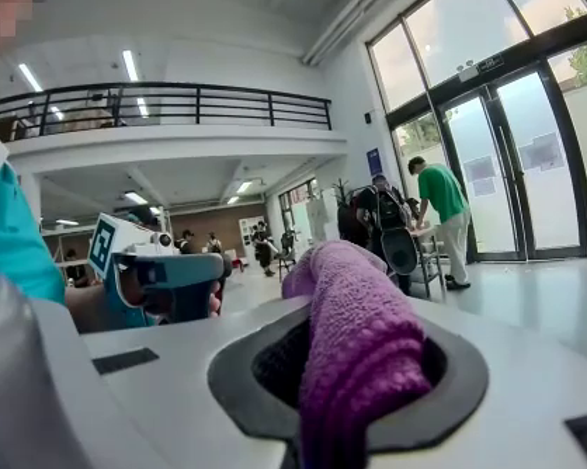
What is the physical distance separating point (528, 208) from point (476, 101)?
163.7cm

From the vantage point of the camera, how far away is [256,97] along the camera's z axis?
3526mm

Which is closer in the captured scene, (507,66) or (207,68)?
(507,66)

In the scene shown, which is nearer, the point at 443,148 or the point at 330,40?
the point at 443,148

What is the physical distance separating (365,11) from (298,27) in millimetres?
1949

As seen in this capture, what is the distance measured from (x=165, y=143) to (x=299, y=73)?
313.9cm

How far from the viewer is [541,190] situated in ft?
4.536

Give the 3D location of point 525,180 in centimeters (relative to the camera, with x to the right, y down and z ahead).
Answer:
(277.7, -51.4, 152.5)

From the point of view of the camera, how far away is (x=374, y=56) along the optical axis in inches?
118.03

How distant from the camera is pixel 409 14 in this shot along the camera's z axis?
2029 mm

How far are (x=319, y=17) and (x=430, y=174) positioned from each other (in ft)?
15.442

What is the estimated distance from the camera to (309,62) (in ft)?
12.685

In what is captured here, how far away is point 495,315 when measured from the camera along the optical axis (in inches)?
53.56

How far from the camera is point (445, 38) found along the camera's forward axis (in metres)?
1.729

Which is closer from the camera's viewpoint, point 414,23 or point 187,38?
point 414,23

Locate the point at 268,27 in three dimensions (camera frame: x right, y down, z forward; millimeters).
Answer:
(-861, -4395, 3387)

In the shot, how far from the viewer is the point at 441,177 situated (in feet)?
6.029

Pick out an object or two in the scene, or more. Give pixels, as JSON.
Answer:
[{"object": "cloth", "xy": [358, 360]}]
